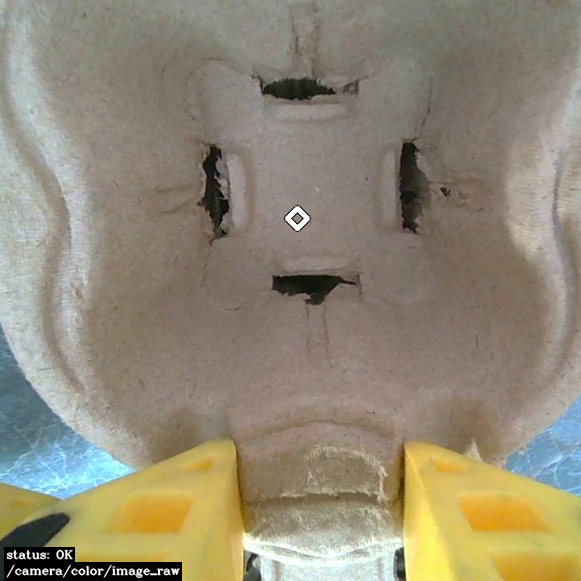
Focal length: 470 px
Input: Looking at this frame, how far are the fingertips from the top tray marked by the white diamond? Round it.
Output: ~6 cm
